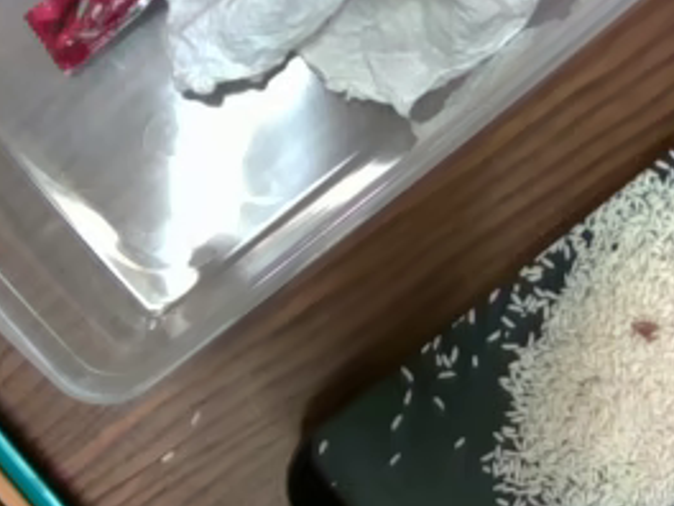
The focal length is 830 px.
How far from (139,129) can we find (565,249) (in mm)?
181

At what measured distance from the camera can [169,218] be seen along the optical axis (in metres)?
0.334

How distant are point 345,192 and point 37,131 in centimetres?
12.5

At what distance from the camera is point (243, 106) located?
0.333 metres

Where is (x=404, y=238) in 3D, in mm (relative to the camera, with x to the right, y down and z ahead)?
(28, -6, 344)

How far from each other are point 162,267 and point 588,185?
0.179 m

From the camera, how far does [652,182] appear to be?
0.346 meters

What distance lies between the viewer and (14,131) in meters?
0.327

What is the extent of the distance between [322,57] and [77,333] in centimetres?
14.0

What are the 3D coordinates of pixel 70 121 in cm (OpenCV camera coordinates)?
(-10.6, -5.2, 32.9)

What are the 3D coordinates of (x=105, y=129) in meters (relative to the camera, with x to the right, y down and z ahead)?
(-0.092, -0.049, 0.330)

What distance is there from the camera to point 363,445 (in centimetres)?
34.6

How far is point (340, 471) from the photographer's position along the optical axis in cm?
34.6

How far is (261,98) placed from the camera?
1.093 ft

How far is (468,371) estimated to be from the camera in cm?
34.6

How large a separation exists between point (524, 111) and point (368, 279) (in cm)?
9.4

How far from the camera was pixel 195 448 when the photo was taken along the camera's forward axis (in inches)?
13.49

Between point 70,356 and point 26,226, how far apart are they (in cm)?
10.5
